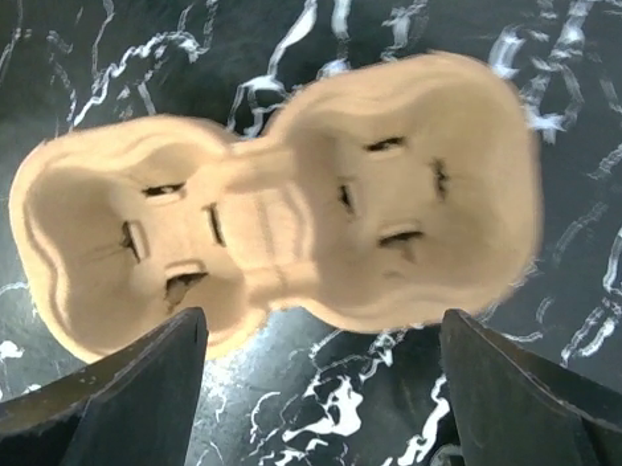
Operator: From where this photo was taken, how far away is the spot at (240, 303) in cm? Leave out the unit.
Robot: 22.6
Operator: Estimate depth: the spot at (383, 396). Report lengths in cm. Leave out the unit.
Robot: 30.8
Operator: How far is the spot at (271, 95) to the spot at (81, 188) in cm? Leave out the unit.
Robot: 10.4
